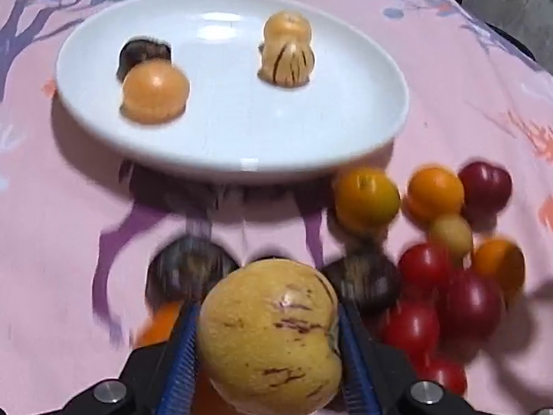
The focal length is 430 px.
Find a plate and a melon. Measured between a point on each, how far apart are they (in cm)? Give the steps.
Plate: pixel (342, 125), depth ~ 30.0 cm
Melon: pixel (270, 340), depth ~ 9.2 cm
Gap across the image ~ 10.4 cm
Depth gap = 30.0 - 9.2 = 20.8 cm
Distance = sqrt(gap across the image**2 + depth gap**2) = sqrt(10.4**2 + 20.8**2) = 23.3 cm
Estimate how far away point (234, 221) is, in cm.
23.6
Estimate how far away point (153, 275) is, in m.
0.186
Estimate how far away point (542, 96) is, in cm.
42.0
